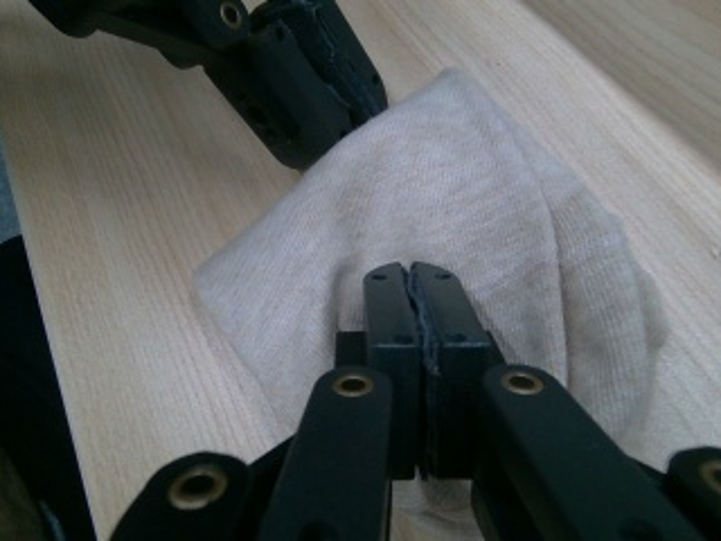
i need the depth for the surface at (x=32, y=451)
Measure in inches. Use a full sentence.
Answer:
The surface at (x=32, y=451) appears at a camera distance of 8.4 inches.
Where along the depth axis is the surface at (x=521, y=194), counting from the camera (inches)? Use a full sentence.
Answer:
As far as I can tell, the surface at (x=521, y=194) is 3.9 inches from the camera.
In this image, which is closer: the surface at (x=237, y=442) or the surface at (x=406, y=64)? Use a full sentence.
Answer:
Of the surface at (x=237, y=442) and the surface at (x=406, y=64), the shallower in depth is the surface at (x=237, y=442).
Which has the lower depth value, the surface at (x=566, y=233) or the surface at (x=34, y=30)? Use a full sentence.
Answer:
The nearer to the camera, of the surface at (x=566, y=233) and the surface at (x=34, y=30), is the surface at (x=566, y=233).
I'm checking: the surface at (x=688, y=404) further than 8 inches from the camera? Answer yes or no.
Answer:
No.
